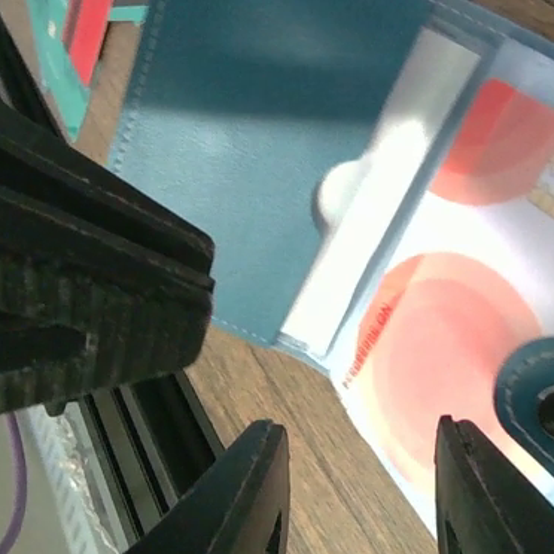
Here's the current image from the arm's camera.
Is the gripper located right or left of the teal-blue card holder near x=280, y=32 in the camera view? right
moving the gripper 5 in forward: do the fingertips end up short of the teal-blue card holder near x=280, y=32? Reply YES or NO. NO.
